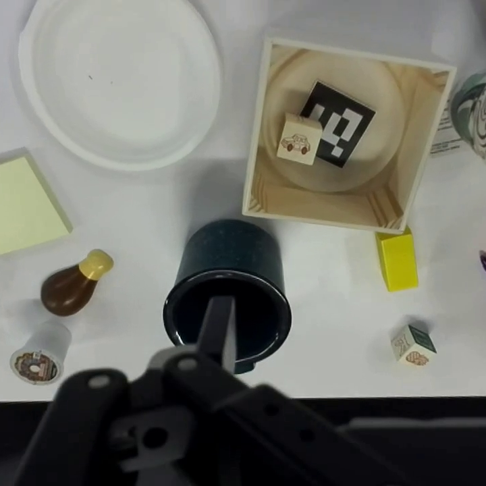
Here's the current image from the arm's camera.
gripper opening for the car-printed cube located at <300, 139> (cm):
2.9
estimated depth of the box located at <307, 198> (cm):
42.3
